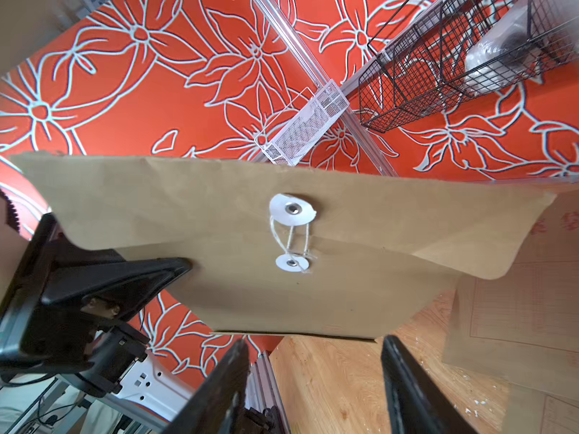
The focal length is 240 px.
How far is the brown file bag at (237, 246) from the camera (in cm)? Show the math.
Real size ≈ 22.3 cm
Edges: (68, 238), (513, 260)
Size in the image = √((513 − 68)² + (260 − 238)²) = 446 px
Depth = focal length × real size ÷ size in the image = 240 × 22.3 ÷ 446 = 12.0 cm
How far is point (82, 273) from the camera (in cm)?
16.3
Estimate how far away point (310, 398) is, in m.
0.540
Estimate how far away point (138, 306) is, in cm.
19.9
